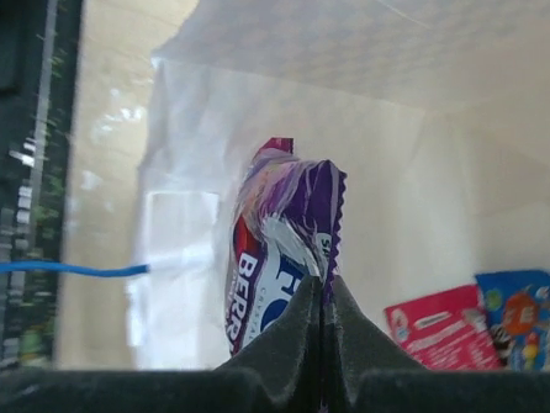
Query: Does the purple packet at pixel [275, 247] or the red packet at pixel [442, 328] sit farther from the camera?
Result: I'd go with the red packet.
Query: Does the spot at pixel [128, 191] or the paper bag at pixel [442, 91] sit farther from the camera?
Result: I'd go with the paper bag at pixel [442, 91].
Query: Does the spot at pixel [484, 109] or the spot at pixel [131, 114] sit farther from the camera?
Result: I'd go with the spot at pixel [484, 109].
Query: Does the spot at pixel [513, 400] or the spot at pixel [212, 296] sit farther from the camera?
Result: I'd go with the spot at pixel [212, 296].
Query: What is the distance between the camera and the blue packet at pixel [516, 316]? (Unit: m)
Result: The camera is 0.369 metres from the blue packet at pixel [516, 316].
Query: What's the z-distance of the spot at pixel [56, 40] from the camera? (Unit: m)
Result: About 0.330 metres from the camera.
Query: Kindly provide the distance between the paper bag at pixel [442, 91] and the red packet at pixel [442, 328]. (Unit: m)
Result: About 0.196 metres.
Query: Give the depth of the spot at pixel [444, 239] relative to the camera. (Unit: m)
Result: It's about 0.374 metres away.
